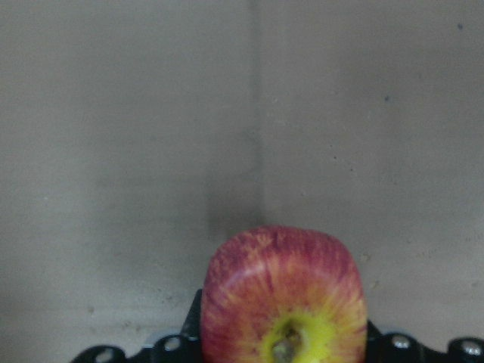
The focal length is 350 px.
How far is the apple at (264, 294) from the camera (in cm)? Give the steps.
Actual size: about 5.5 cm
Edge pixels: (202, 294), (363, 294)
Size in pixels = 363 - 202 = 161 px
Depth = focal length * actual size / size in pixels = 350 * 5.5 / 161 = 12.0 cm
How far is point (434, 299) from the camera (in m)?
0.17
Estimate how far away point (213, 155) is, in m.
0.17
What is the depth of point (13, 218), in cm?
17.2
